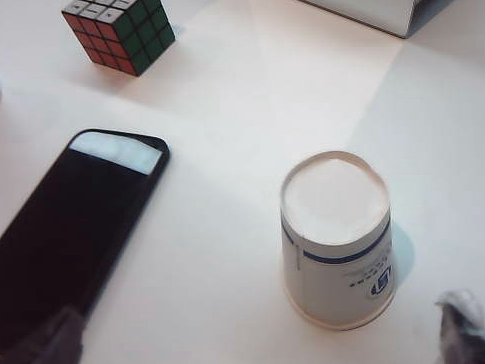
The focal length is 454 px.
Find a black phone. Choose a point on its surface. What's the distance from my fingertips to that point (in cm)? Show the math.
Where the fingertips would meet: pixel (263, 310), depth ~ 9.6 cm
Black phone: pixel (64, 230), depth ~ 30.3 cm
Forward = object depth - fingertip depth = 30.3 - 9.6 = 20.7 cm
Right of the fingertips ~ -15.1 cm
Down from the fingertips ~ 2.7 cm
Total distance = sqrt(forward**2 + right**2 + down**2) = sqrt(20.7**2 + (-15.1)**2 + 2.7**2) = 25.8 cm
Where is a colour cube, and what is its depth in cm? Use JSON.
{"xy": [120, 22], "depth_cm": 36.8}
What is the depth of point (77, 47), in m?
0.437
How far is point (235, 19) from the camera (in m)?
0.445
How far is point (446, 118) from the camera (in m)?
0.348
